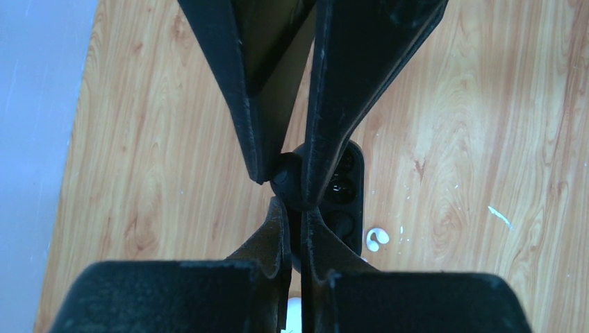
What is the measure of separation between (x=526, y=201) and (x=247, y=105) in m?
0.365

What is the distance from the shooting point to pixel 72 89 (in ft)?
1.451

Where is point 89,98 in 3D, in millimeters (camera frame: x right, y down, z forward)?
(-317, -108, 448)

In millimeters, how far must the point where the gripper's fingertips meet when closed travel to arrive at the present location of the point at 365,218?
229

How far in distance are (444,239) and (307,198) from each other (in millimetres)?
296

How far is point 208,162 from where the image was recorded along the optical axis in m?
0.404

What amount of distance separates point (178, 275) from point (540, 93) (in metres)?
0.418

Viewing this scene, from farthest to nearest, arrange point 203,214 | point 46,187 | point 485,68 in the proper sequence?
1. point 46,187
2. point 203,214
3. point 485,68

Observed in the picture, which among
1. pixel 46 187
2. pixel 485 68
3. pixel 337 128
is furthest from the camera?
pixel 46 187

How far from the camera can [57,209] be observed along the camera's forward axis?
17.68 inches

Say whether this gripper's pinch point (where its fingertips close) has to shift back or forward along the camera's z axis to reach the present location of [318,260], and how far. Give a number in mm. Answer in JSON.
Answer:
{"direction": "back", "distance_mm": 73}

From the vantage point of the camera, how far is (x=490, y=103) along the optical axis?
0.339 meters

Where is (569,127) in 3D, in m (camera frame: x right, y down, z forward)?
(0.292, -0.045, 0.321)

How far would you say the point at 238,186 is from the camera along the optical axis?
0.394 metres

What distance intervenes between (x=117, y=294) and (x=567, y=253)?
42.3 centimetres

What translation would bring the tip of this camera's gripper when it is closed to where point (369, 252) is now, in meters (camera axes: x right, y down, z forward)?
(0.083, 0.081, 0.206)

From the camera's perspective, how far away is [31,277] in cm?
43.1

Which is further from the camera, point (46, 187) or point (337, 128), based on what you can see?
point (46, 187)

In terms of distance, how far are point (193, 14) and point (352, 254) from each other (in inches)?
2.70

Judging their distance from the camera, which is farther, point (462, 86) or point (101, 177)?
point (101, 177)

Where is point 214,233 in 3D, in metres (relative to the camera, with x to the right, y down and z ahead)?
(-0.114, 0.085, 0.398)

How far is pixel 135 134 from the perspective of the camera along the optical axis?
1.408 ft

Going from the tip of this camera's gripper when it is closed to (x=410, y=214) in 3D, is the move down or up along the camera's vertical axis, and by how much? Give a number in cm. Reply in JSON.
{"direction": "down", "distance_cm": 3.5}

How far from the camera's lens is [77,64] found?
44.4cm

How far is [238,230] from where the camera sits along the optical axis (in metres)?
0.391

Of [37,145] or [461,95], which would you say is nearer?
[461,95]

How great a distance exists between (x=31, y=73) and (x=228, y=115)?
0.262 meters
